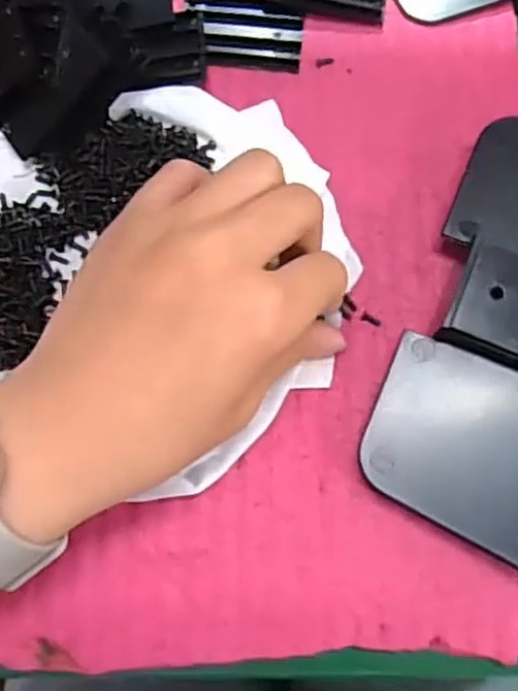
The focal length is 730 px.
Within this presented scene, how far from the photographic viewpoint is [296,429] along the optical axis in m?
0.28

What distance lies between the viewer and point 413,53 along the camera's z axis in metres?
0.32

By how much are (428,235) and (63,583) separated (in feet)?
0.63

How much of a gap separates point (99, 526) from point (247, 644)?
0.218ft

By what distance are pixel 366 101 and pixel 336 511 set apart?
17.2cm

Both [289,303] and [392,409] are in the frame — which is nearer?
[289,303]

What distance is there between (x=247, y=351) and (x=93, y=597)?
0.12m

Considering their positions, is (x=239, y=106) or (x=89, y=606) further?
(x=239, y=106)

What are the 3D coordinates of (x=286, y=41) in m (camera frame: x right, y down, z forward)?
(0.012, -0.135, 0.315)

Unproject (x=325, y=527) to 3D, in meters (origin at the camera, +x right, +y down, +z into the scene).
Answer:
(0.024, 0.066, 0.272)

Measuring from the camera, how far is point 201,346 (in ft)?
0.69

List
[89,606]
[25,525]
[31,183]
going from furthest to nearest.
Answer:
[31,183] > [89,606] > [25,525]

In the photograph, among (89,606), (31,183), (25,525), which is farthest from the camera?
(31,183)

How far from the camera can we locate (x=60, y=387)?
8.64 inches

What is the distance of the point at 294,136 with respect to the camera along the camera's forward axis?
0.994 feet

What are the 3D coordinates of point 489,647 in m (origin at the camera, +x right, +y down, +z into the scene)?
(0.080, 0.104, 0.263)

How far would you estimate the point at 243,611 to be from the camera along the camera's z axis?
267 millimetres

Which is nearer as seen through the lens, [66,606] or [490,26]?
[66,606]

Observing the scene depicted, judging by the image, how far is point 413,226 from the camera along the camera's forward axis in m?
0.30

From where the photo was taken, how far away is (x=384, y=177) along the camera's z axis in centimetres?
30.4

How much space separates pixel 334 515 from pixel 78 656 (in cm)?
10.1

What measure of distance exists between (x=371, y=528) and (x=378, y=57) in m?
0.20

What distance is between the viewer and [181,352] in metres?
0.21
